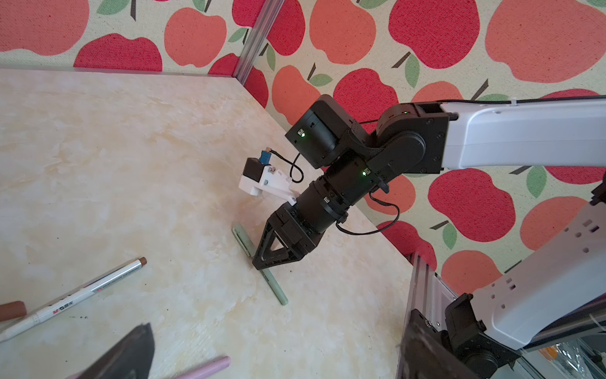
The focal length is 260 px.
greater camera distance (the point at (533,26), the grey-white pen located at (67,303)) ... The point at (533,26)
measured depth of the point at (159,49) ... 0.548 meters
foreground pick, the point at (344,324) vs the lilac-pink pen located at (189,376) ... The lilac-pink pen located at (189,376)
